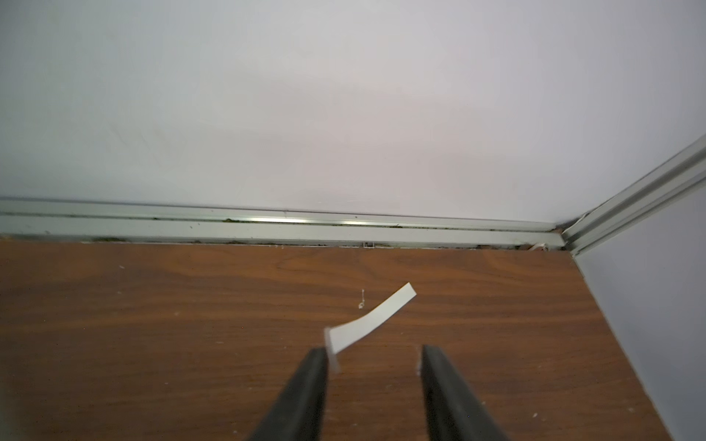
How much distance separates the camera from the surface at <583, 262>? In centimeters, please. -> Around 35.4 cm.
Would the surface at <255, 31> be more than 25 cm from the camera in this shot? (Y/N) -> N.
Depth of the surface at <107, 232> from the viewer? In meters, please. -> About 0.234 m.
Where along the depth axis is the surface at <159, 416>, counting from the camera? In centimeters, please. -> 18.3 cm from the camera.
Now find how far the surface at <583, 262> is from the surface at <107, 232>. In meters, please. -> Estimated: 0.574 m.
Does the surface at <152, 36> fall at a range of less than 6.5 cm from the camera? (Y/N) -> N.
